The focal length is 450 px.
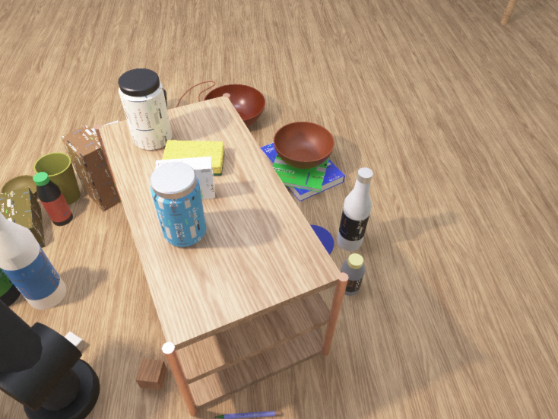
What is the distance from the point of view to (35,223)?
3.371 feet

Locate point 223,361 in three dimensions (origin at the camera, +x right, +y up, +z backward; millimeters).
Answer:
(-89, -247, -731)

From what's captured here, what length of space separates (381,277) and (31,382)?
70.0cm

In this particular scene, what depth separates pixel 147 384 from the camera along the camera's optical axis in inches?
32.60

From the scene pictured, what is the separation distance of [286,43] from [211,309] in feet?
4.206

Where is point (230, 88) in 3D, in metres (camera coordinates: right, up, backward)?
(-0.148, 0.371, -1.383)

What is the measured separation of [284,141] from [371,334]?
0.561 metres

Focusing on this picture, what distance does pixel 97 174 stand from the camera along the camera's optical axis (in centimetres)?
104.4

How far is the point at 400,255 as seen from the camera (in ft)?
3.464

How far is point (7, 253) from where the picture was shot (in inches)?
31.63

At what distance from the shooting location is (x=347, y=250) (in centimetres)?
106.2

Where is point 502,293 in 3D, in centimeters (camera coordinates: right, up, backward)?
(49.9, -18.6, -99.6)

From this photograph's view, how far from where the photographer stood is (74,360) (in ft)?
2.425

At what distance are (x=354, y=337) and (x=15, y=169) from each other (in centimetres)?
98.3

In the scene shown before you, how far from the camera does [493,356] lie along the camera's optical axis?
2.952 ft

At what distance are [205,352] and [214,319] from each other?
0.134 metres

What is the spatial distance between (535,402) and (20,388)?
0.889m

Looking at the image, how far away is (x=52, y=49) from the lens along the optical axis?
5.267 feet
